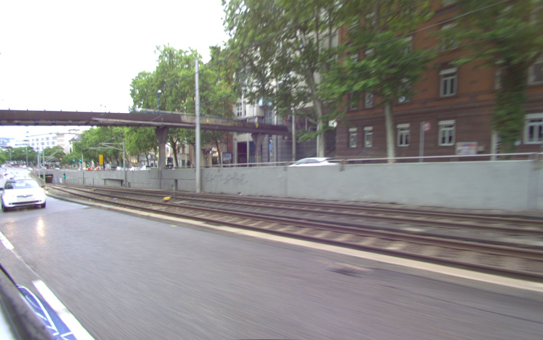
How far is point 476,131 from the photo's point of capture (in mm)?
20615

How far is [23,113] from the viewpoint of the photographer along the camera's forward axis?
1994 centimetres

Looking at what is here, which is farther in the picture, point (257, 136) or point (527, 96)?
point (257, 136)

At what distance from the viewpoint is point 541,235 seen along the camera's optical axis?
20.2ft

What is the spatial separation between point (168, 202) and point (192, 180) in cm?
574

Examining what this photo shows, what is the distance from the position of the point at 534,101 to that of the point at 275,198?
17.7 metres

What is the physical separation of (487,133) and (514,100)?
5.80 metres

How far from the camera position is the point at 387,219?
845cm

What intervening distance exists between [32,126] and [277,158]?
27.1 m

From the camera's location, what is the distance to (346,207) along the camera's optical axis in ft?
38.8

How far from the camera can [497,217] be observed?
846cm

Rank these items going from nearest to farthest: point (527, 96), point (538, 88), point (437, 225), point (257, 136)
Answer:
1. point (437, 225)
2. point (527, 96)
3. point (538, 88)
4. point (257, 136)

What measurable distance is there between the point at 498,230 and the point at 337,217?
13.8 ft

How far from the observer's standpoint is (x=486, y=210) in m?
9.13

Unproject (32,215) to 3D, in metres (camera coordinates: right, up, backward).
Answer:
(-10.45, -2.00, -12.55)

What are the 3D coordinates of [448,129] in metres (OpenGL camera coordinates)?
(14.33, 3.01, -22.33)

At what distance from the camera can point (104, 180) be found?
48427 mm

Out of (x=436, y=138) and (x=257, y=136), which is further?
(x=257, y=136)

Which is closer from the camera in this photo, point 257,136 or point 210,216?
point 210,216

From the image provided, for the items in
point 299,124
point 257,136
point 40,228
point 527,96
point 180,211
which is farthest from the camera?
point 299,124

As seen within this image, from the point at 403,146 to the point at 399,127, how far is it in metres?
1.72

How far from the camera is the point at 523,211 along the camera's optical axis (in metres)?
8.56

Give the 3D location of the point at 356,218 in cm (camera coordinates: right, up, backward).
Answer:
(286, -155, -907)
